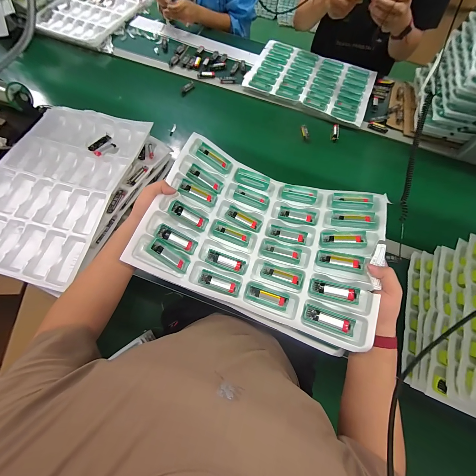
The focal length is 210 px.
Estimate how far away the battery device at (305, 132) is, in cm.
72.3
